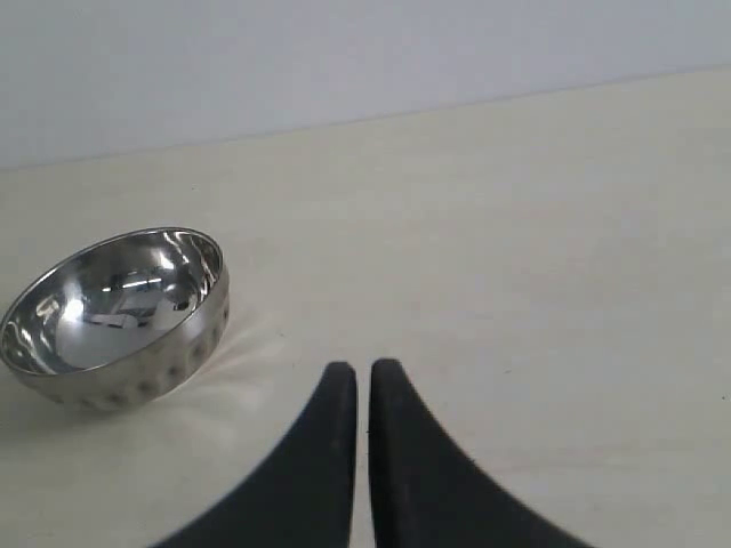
[INFO] ribbed bowl (x, y): (115, 314)
[INFO] point (551, 410) distance from point (604, 391) (cm): 3.2
[INFO] distance camera to point (142, 379) (cm): 33.5
